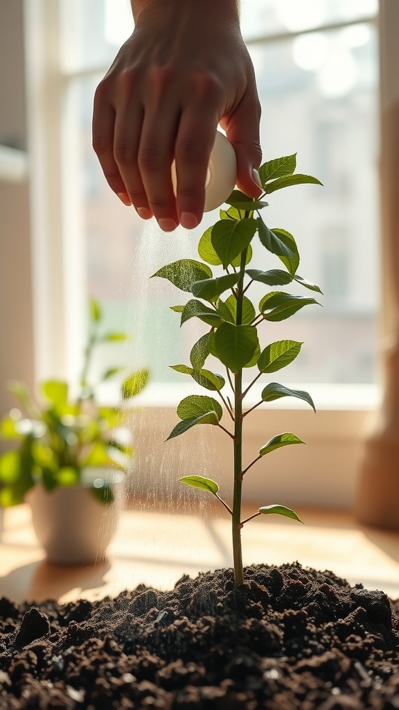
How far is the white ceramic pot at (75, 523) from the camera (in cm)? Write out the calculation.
Opposite edges: (26, 500), (123, 500)
Physical span: about 17.0 cm
Span in pixels = 123 - 26 = 97 px
Focal length: about 710 px
Depth = focal length * physical span / span in pixels = 710 * 17.0 / 97 = 124.4 cm
